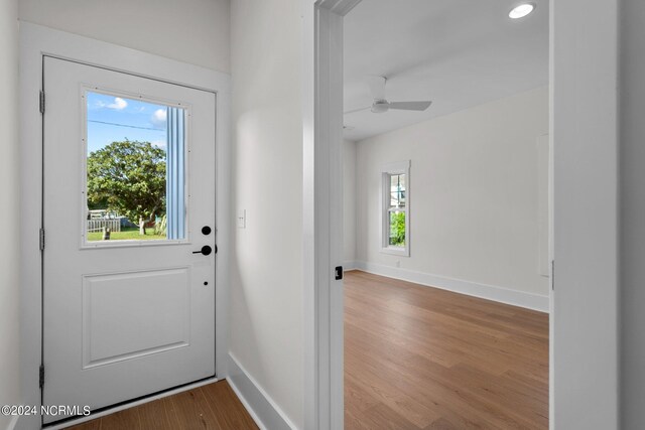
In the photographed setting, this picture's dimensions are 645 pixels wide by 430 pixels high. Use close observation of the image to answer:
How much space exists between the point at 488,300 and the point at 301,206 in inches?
149

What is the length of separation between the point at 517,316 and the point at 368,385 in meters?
2.34

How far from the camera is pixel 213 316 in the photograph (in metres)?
2.22

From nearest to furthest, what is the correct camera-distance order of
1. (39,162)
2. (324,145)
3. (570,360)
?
(570,360), (324,145), (39,162)

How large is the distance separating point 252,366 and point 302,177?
1.24 m

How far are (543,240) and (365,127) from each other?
307cm

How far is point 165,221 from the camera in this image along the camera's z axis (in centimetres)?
207

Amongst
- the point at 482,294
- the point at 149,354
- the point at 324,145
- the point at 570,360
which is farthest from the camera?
the point at 482,294

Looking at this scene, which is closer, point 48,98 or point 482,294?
point 48,98

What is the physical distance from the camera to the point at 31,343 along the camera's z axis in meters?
1.68

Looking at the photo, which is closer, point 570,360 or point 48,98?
point 570,360

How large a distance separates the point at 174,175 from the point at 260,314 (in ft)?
3.51

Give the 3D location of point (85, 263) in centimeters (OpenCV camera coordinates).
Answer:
(-137, 28, 183)

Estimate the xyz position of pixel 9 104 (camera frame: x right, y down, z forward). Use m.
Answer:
(-1.47, -0.52, 1.49)

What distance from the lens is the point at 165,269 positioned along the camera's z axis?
2.06 meters

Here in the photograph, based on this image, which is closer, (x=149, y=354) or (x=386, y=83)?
(x=149, y=354)

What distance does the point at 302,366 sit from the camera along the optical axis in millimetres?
1408

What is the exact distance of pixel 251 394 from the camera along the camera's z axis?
189 cm

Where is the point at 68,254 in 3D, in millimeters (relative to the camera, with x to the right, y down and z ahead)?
(-1432, 221, 1782)

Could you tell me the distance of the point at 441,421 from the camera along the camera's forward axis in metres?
1.80

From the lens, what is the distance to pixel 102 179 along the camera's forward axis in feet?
6.18

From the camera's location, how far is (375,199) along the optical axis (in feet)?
20.1

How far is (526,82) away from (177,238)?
3.87 m
